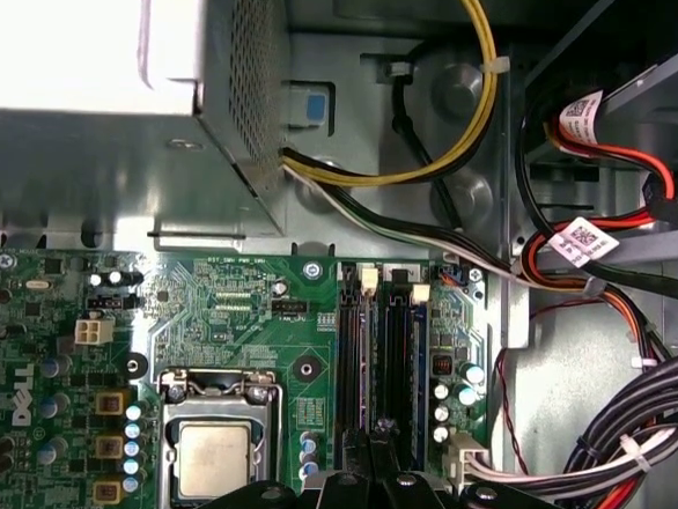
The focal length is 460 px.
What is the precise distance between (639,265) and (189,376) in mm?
175

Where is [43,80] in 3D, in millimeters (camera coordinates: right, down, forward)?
(-40, -24, 63)

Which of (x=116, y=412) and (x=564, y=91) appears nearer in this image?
(x=564, y=91)

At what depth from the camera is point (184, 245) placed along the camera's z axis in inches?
8.14

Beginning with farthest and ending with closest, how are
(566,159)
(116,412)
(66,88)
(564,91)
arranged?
(566,159)
(116,412)
(564,91)
(66,88)

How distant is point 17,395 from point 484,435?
0.20 meters

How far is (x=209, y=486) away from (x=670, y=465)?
0.23 metres

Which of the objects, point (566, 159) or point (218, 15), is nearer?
point (218, 15)

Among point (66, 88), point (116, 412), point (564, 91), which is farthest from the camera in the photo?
point (116, 412)

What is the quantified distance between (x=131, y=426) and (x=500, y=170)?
7.97 inches

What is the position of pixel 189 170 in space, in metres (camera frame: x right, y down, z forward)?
(-0.030, -0.017, 0.094)

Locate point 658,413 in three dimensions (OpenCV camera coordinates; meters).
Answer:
(0.108, 0.054, 0.151)

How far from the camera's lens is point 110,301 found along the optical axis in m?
0.20

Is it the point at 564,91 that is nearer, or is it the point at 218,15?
the point at 218,15

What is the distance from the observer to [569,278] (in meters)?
0.19

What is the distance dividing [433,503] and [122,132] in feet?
0.29

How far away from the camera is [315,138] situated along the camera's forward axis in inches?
8.68

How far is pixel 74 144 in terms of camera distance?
7.7 centimetres

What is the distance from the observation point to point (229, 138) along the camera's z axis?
84 mm

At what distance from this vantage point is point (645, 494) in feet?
0.73

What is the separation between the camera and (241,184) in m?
0.11

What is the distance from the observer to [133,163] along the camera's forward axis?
9.0 centimetres

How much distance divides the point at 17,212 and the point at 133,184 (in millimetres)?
80
